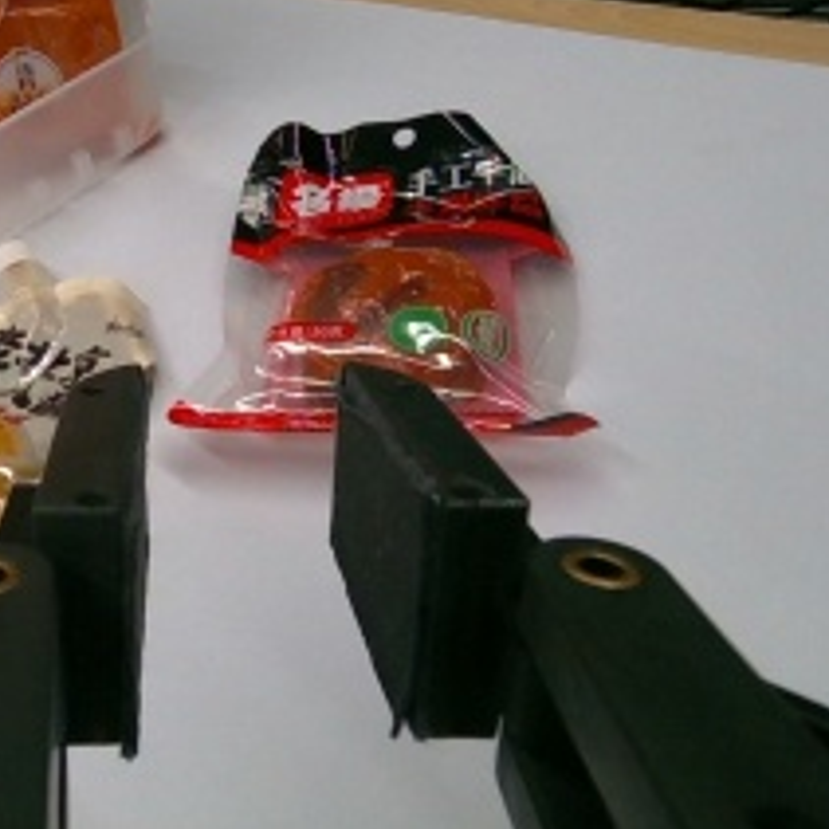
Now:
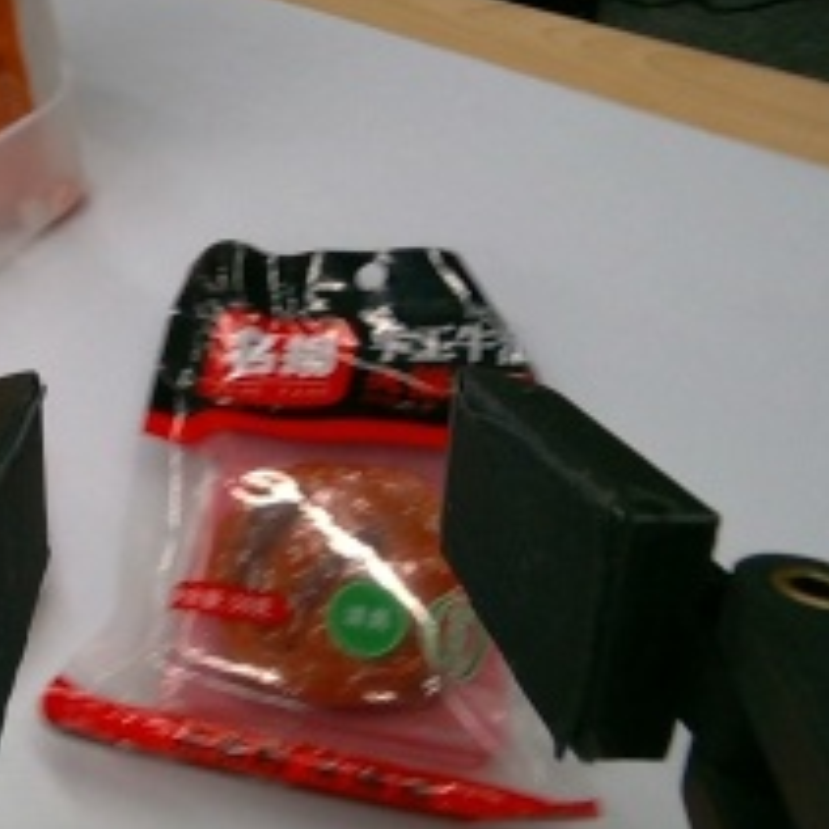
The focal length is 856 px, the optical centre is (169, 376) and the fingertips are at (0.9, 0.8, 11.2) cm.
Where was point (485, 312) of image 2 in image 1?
[494, 151]
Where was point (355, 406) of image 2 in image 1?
[398, 219]
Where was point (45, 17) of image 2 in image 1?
out of view
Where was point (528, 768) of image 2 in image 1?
[545, 414]
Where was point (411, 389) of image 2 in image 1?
[441, 207]
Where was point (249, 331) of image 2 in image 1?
[308, 187]
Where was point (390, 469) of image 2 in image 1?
[428, 251]
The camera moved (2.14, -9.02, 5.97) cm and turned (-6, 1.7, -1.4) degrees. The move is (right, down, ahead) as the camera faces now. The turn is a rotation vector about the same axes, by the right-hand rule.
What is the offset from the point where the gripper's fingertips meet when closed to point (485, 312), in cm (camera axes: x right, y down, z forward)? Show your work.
Match in image 1: (494, 151)
Lens distortion: small
Without the rotation = (494, 151) rotated by (6, -1.7, 1.4) degrees = (482, 63)
Disparity in y = 63 - 312 = -249 px
Pixels from centre = 63 - 376 = -313 px
Depth = (focal length * move down - pixels from centre * move ahead) / disparity = (856 * (-9.02) - (-313) * 5.97) / (-249) = (-7721.12 - (-1868.61)) / (-249) = -5852.51 / (-249) = 23.5 cm
Right of the camera = (x - centre x) * depth / focal length = (485 - 169) * 23.5 / 856 = 8.7 cm
Down from the camera = (y - centre y) * depth / focal length = (312 - 376) * 23.5 / 856 = -1.8 cm
From the fingertips = (right, down, depth) - fingertips = (8.7, -1.8, 23.5) - (0.9, 0.8, 11.2) = (7.8, -2.6, 12.3) cm
Between the fingers? no
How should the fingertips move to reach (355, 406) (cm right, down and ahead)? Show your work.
Match in image 1: (398, 219)
Lens distortion: small
Without the rotation = (398, 219) rotated by (6, -1.7, 1.4) degrees = (381, 131)
Disparity in y = 131 - 406 = -275 px
Pixels from centre = 131 - 376 = -245 px
Depth = (focal length * move down - pixels from centre * move ahead) / disparity = (856 * (-9.02) - (-245) * 5.97) / (-275) = (-7721.12 - (-1462.65)) / (-275) = -6258.47 / (-275) = 22.8 cm
Right of the camera = (x - centre x) * depth / focal length = (355 - 169) * 22.8 / 856 = 5.0 cm
Down from the camera = (y - centre y) * depth / focal length = (406 - 376) * 22.8 / 856 = 0.8 cm
From the fingertips = (right, down, depth) - fingertips = (5.0, 0.8, 22.8) - (0.9, 0.8, 11.2) = (4.1, 0.0, 11.6) cm
Between the fingers? no
